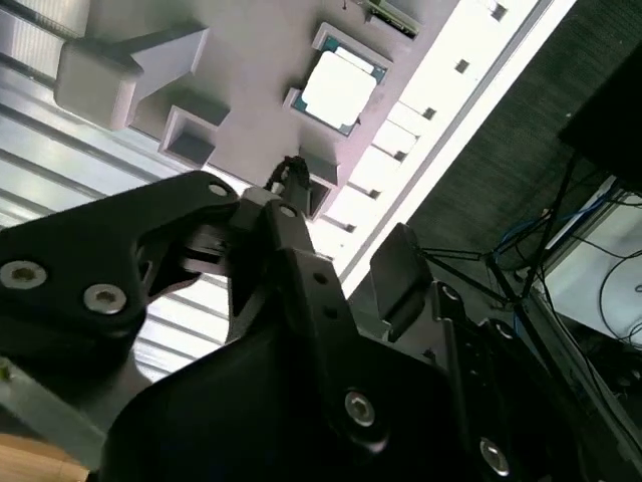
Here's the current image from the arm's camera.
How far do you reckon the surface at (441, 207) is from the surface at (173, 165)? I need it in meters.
About 1.090 meters

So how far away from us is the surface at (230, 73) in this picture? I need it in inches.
About 11.3 inches

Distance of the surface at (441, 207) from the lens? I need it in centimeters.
About 129.1 centimeters

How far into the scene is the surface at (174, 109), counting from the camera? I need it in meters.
About 0.263 meters

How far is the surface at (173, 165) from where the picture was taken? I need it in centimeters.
About 33.4 centimeters

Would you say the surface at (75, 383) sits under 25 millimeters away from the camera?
No

